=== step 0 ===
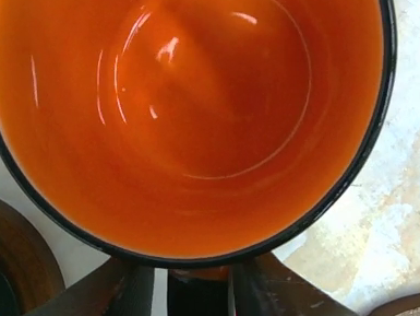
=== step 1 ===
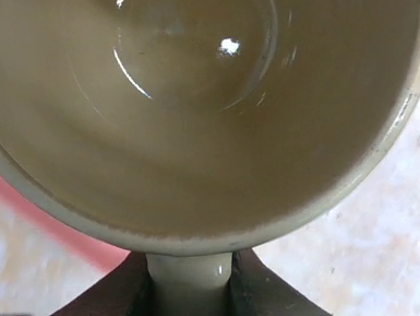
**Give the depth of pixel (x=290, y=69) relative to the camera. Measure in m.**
It's 0.13 metres away.

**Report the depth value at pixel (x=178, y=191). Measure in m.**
Pixel (x=178, y=191) sits about 0.11 metres away.

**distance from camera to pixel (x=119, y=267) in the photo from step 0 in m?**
About 0.10 metres from the camera.

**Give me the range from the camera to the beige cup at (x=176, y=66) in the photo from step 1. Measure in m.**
That's 0.15 metres.

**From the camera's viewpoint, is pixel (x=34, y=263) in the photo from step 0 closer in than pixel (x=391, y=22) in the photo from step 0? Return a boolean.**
False

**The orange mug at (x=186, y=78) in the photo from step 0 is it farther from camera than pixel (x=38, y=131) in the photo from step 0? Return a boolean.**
True

